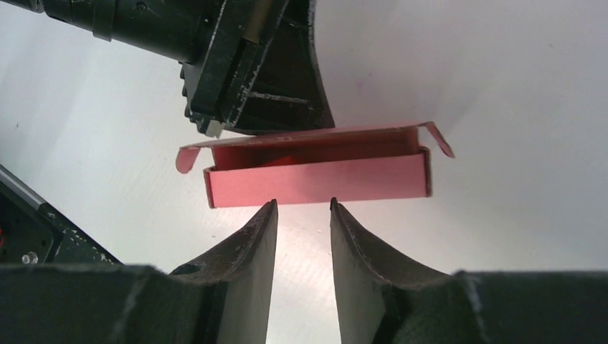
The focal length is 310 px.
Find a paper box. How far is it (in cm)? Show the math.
Position in the image: (322, 168)
Endpoints: (313, 130), (317, 202)
Size in the image = √((317 − 313)² + (202 − 130)²) = 72 px
Actual size ≈ 4.0 cm
Distance from the camera = focal length × actual size / size in the image = 310 × 4.0 / 72 = 17.2 cm
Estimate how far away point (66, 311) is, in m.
0.030
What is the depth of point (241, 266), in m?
0.074
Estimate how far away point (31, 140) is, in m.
0.326
